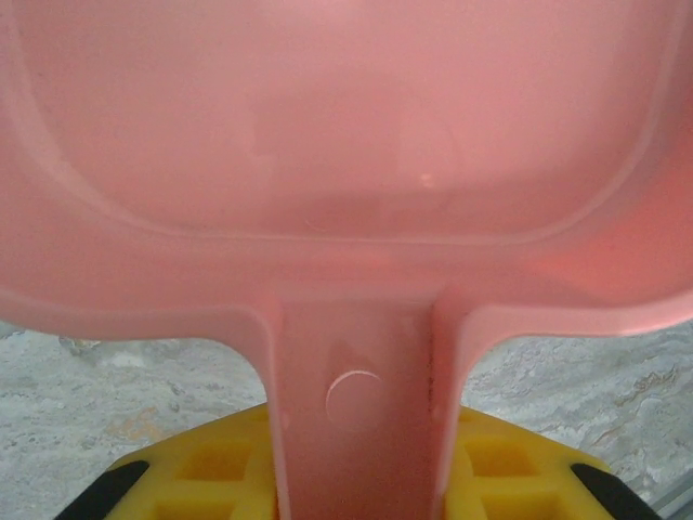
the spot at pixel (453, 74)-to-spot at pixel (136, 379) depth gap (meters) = 0.17
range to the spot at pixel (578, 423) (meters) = 0.33
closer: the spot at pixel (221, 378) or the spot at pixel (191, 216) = spot at pixel (191, 216)
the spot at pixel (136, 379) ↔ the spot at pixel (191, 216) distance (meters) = 0.20
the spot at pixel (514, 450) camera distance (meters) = 0.07
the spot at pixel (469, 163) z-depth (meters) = 0.08
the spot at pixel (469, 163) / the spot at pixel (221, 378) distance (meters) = 0.22
